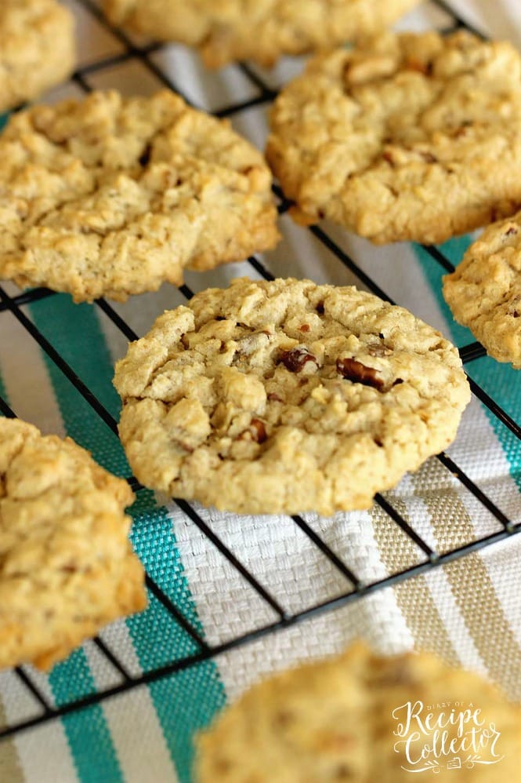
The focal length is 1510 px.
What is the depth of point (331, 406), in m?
0.32
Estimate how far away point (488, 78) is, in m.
0.39
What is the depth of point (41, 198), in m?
0.36
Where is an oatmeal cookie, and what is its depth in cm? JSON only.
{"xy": [287, 398], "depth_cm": 32.3}
